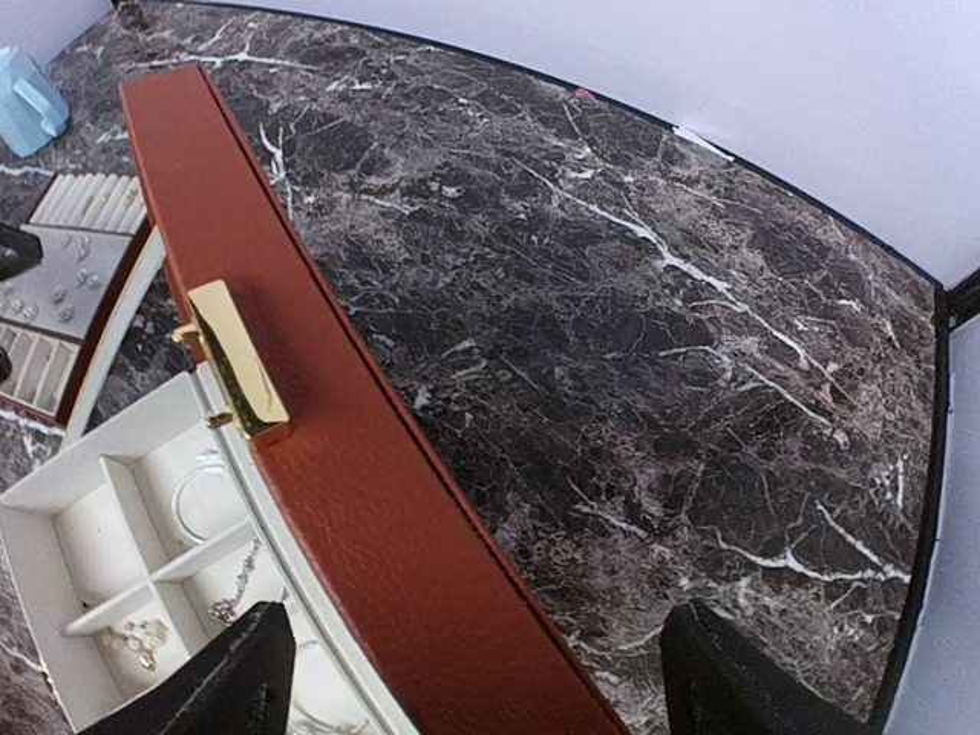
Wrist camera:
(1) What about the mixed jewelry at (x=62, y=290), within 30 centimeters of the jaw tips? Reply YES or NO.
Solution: NO
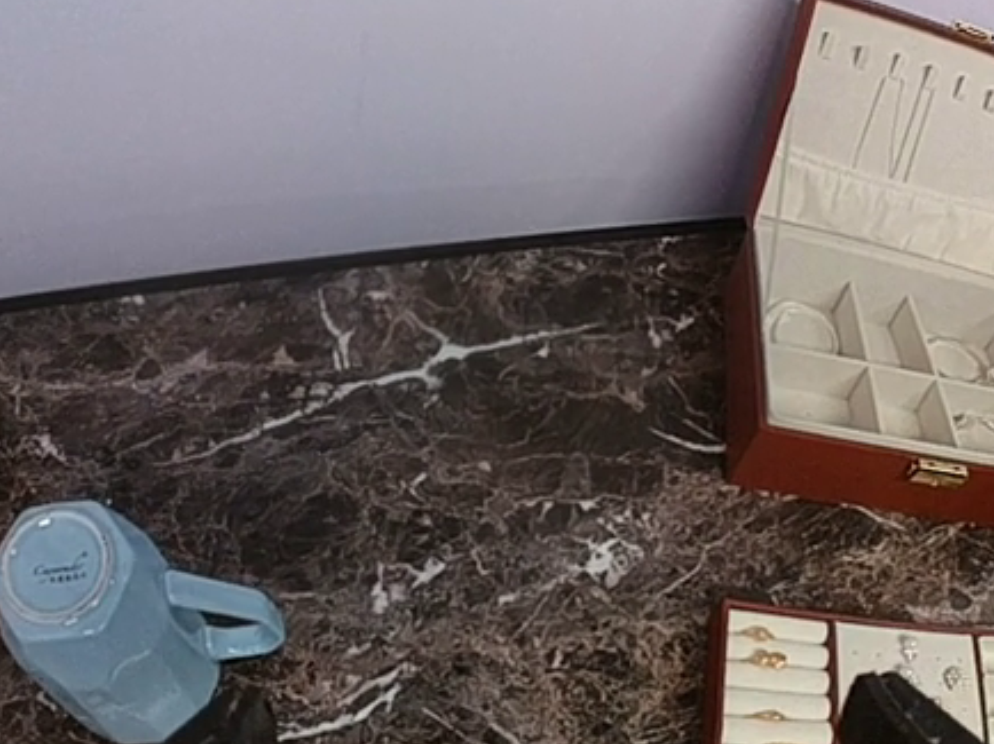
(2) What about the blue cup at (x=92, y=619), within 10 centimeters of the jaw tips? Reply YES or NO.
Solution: NO
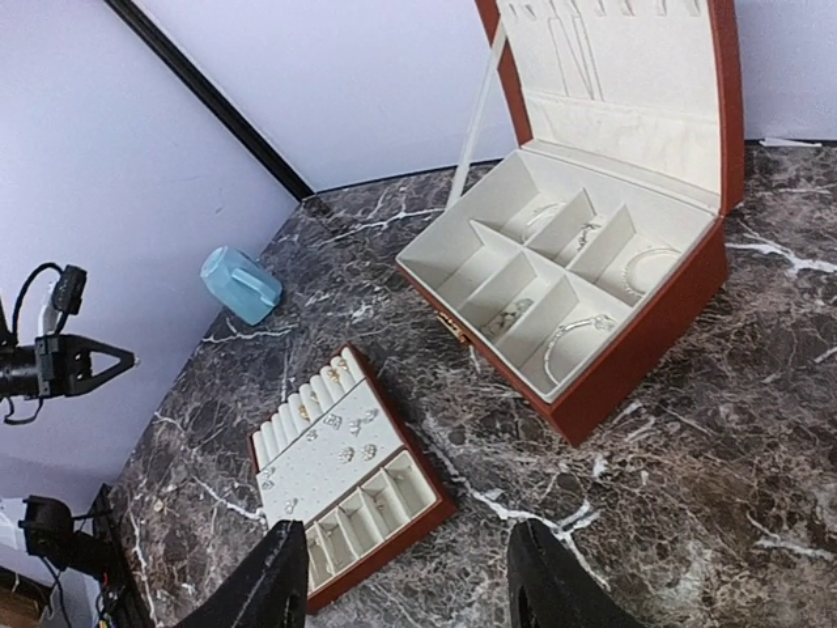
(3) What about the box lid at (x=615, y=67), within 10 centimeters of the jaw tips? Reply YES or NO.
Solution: NO
